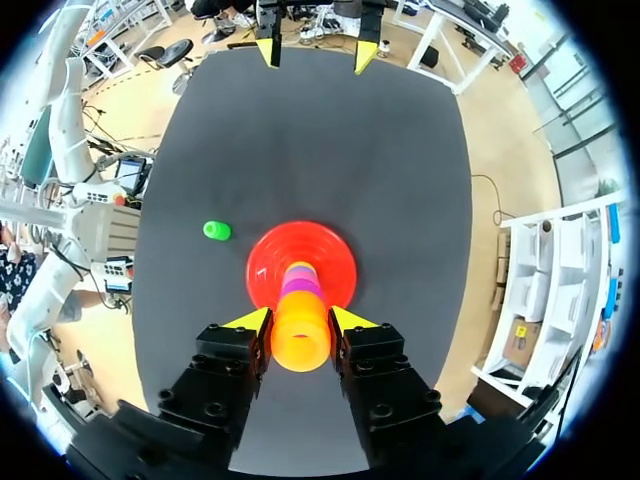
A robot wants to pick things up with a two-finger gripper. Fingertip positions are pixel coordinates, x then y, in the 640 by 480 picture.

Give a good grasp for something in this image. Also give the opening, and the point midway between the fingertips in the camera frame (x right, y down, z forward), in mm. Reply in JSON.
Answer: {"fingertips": [[217, 245], [223, 217]], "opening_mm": 45, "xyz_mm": [-139, -4, 314]}

